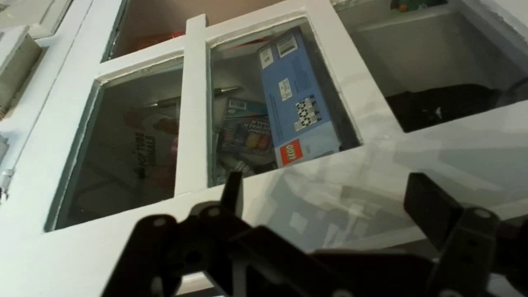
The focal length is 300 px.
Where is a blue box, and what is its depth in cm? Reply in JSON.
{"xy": [301, 126], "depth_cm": 27.2}
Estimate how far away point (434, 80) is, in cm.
45.5
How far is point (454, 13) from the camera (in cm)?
37.3
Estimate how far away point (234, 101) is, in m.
0.42
